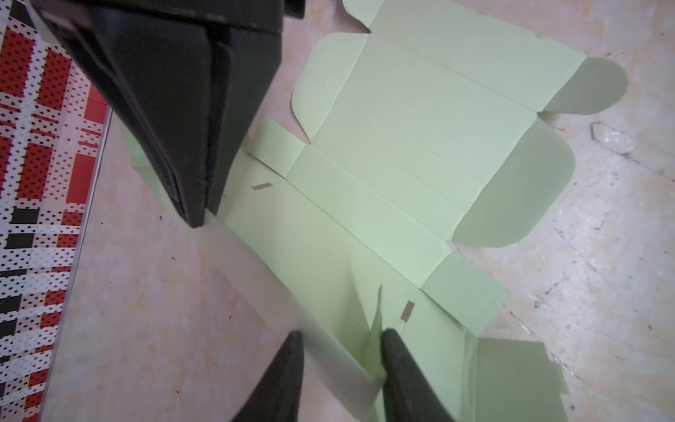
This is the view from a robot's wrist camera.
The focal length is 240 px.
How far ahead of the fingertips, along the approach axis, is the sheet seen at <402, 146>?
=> Approx. 0.131 m
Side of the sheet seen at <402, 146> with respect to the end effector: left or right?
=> Right
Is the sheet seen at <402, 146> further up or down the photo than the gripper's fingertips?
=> Up
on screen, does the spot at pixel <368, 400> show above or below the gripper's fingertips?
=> Below
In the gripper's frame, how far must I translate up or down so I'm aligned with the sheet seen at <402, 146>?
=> Up by 0.043 m
